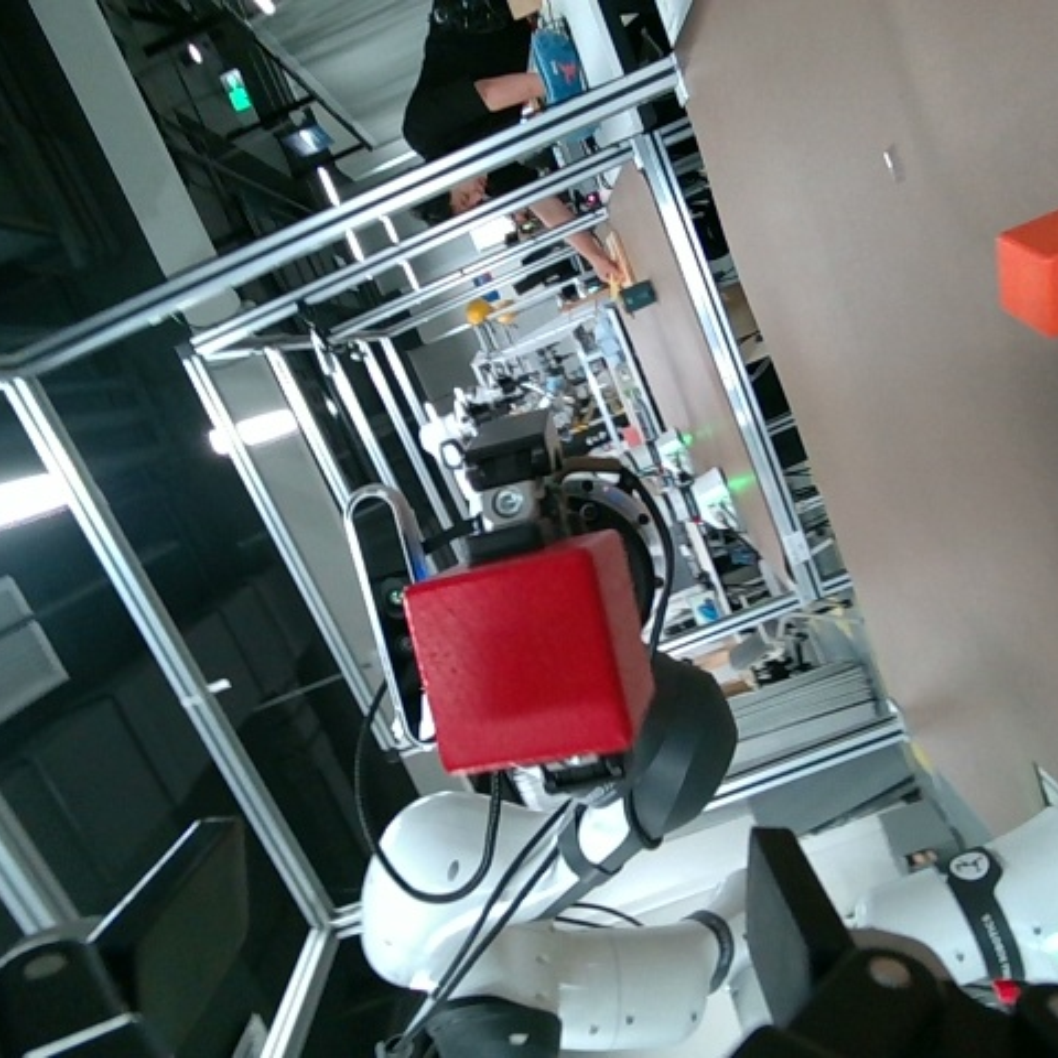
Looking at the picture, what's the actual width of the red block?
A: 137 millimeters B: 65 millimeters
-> B
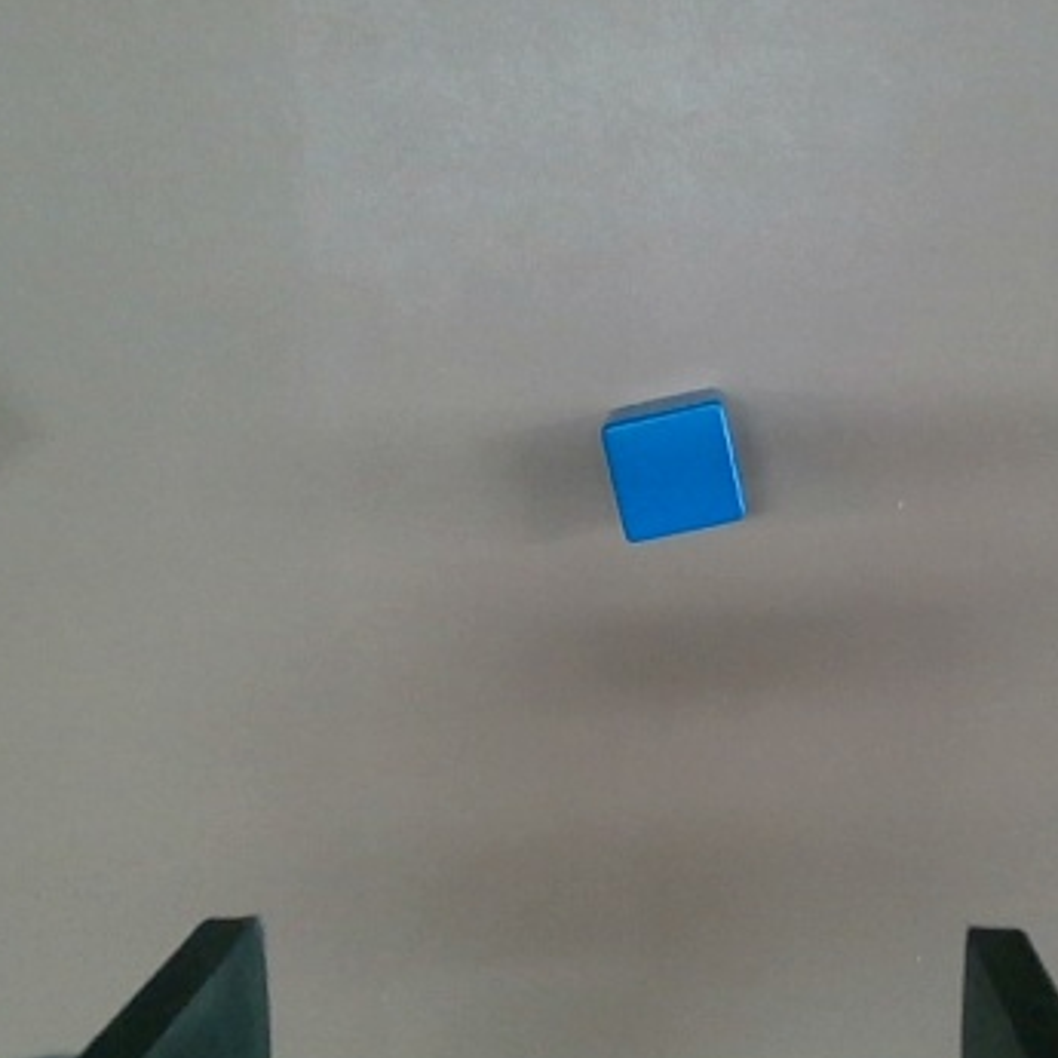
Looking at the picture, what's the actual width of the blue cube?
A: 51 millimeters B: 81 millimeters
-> A
